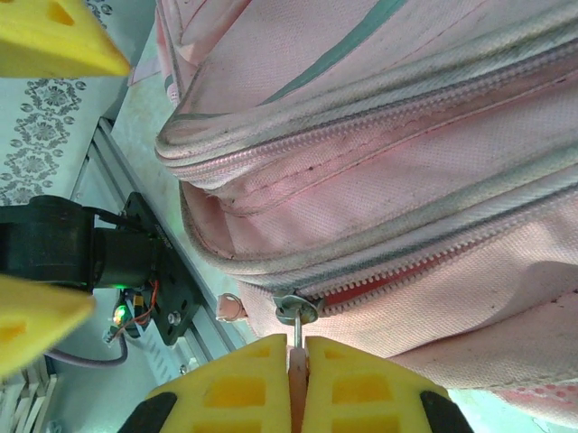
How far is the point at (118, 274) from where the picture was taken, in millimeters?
Somewhere near 348 millimeters.
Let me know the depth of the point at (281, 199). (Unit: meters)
Maybe 0.106 meters.
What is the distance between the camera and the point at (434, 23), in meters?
Somewhere near 0.101 meters.
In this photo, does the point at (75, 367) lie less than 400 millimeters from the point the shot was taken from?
No.
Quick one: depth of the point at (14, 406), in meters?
Somewhere near 0.507 meters.
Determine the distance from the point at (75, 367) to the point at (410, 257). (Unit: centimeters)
Around 60.8 centimeters.
